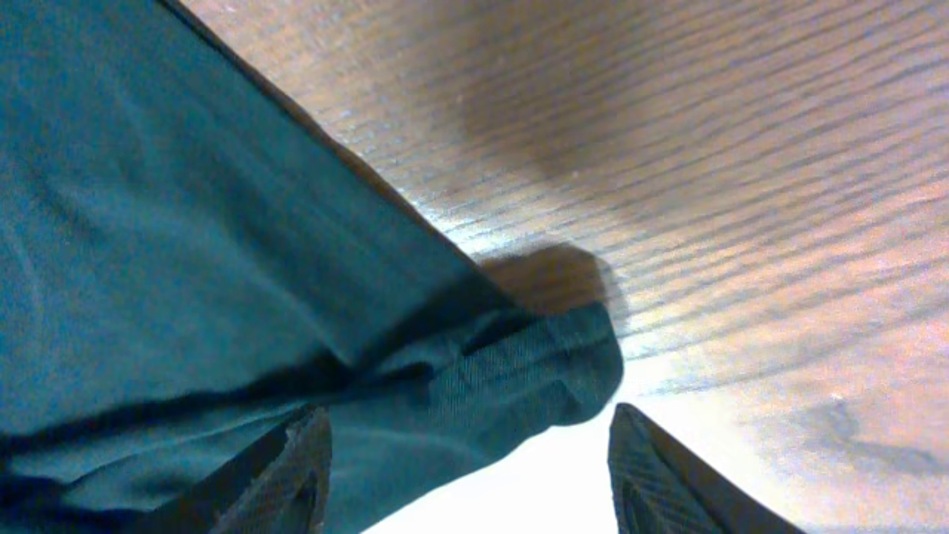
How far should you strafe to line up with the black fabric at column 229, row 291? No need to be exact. left 8 cm
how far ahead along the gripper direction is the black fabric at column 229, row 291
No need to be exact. 7 cm
